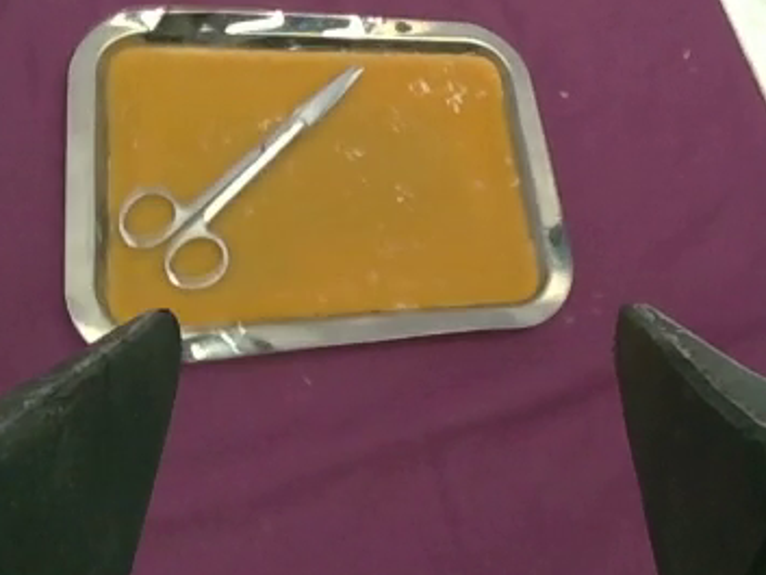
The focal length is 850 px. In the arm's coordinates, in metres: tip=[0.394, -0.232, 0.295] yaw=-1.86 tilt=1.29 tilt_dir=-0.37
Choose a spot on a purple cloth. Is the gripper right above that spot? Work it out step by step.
Purple cloth: pixel (400, 515)
Going straight down, the gripper lands at: (252, 474)
Offset right in the image: about 0.070 m
Offset up in the image: about -0.016 m
Image right, in the arm's axes = (cos(yaw), sin(yaw)) = (cos(-1.86), sin(-1.86)) = (-0.285, -0.958)
Image up, in the arm's axes = (-sin(yaw), cos(yaw)) = (0.958, -0.285)
Move = offset right * image right + offset up * image up = 0.070 * (-0.285, -0.958) + (-0.016) * (0.958, -0.285) = (-0.035, -0.063) m
Target = tip + move = (0.394, -0.232) + (-0.035, -0.063) = (0.359, -0.295) m
Length of the move = sqrt((-0.035)^2 + (-0.063)^2) = 0.072 m
Lined up (within 0.02 m)? 0.072 >= 0.02, so no
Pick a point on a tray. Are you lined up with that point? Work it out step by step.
Tray: pixel (411, 224)
Going straight down, the gripper lands at: (252, 474)
Offset right in the image: about 0.073 m
Offset up in the image: about 0.131 m
Image right, in the arm's axes = (cos(yaw), sin(yaw)) = (cos(-1.86), sin(-1.86)) = (-0.285, -0.958)
Image up, in the arm's axes = (-sin(yaw), cos(yaw)) = (0.958, -0.285)
Move = offset right * image right + offset up * image up = 0.073 * (-0.285, -0.958) + 0.131 * (0.958, -0.285) = (0.105, -0.107) m
Target = tip + move = (0.394, -0.232) + (0.105, -0.107) = (0.499, -0.339) m
Length of the move = sqrt(0.105^2 + (-0.107)^2) = 0.150 m
Lined up (within 0.02 m)? 0.150 >= 0.02, so no
